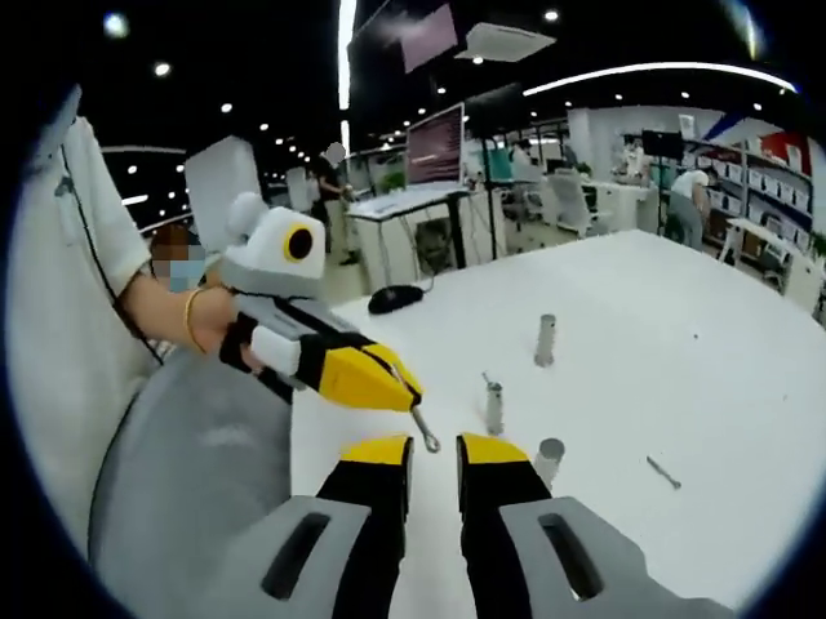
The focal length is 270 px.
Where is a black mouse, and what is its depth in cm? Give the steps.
Location: (389, 299)
Endpoints: (368, 306), (419, 289)
Apparent span = sqrt((419 - 368)^2 + (306 - 289)^2) = 54 px
Real span ≈ 10.5 cm
Depth = focal length * real span / apparent span = 270 * 10.5 / 54 = 52.5 cm
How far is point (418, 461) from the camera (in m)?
0.234
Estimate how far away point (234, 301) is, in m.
0.148
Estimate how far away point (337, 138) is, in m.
4.418
